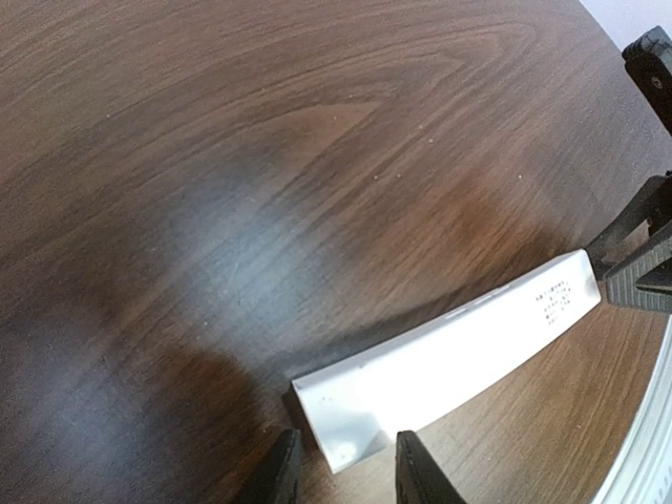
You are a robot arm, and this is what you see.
If I drew a straight line from point (597, 395) to point (393, 198), how long would it be?
Options: 8.9 cm | 4.5 cm | 2.3 cm | 17.4 cm
-> 17.4 cm
Quick one: how much further out is point (351, 102) than point (185, 436)?
Options: 5.0 cm | 19.3 cm | 9.8 cm
-> 5.0 cm
How much farther from the camera is point (312, 166) than point (437, 475)?
Options: 7.2 cm | 12.5 cm
-> 7.2 cm
Which is nearest the camera out of point (393, 198) and point (307, 403)?
Options: point (307, 403) | point (393, 198)
-> point (307, 403)
Find the distance between point (597, 395) and the camera.
Options: 61.2 cm | 16.8 cm | 25.9 cm | 39.8 cm
-> 16.8 cm
Give the 3D distance separating point (351, 102) and point (437, 475).
Options: 15.0 cm | 25.6 cm
-> 15.0 cm
